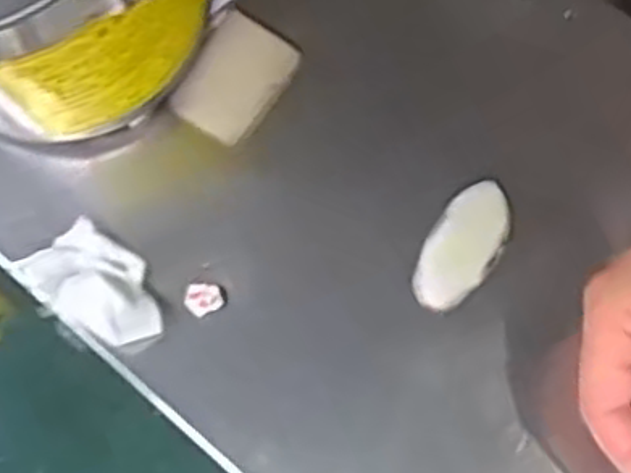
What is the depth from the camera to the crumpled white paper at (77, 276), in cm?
45.2
